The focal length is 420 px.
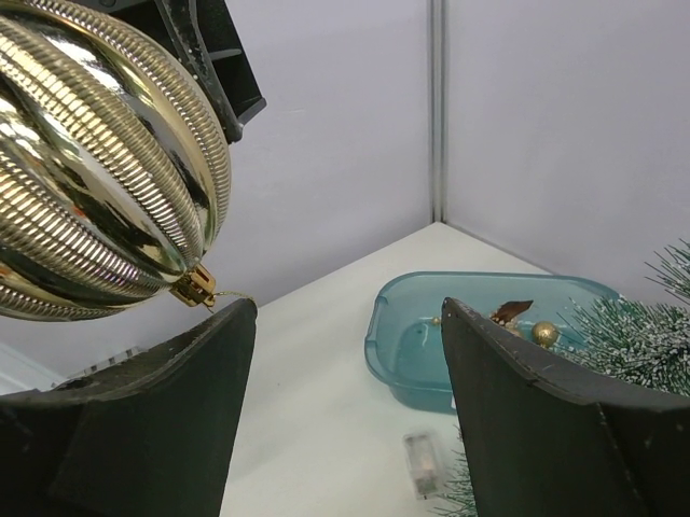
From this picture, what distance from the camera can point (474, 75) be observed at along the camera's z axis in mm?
803

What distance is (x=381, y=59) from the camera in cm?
79.2

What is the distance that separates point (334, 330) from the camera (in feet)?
2.43

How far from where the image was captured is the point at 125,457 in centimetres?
6.5

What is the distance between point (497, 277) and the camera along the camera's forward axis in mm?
689

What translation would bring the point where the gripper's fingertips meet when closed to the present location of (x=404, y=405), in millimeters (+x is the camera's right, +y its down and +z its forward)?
(78, 187, 442)

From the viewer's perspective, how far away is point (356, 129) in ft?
2.71

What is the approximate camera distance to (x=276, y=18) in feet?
2.18

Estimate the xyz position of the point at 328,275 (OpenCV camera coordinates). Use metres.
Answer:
(-0.045, 0.030, 0.888)

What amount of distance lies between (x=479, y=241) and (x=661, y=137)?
39.8 centimetres

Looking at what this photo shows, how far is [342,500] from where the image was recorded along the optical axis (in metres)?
0.49

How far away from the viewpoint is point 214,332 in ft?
0.36

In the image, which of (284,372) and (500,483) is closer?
(500,483)

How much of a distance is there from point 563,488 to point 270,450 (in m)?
0.55

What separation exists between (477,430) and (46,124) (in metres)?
0.12

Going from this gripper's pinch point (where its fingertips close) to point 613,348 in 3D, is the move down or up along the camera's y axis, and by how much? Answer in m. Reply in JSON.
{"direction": "down", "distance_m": 0.023}

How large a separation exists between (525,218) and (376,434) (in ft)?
1.73

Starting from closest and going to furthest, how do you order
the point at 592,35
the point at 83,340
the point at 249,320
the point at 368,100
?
1. the point at 249,320
2. the point at 592,35
3. the point at 83,340
4. the point at 368,100

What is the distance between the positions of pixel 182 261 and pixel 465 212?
3.065 ft

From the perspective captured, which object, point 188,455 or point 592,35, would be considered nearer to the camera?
point 188,455

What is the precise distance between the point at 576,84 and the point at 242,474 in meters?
0.75

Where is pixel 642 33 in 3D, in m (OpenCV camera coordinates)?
(0.391, -0.305, 0.559)

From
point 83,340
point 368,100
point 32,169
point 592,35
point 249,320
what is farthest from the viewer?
point 368,100

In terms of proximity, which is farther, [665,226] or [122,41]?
[665,226]

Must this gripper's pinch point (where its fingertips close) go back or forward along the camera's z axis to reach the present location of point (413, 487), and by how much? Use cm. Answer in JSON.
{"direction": "forward", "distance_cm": 34.5}

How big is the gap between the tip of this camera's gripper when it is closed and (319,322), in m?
0.62

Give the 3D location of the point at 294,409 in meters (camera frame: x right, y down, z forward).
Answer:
(-0.079, 0.215, 0.608)
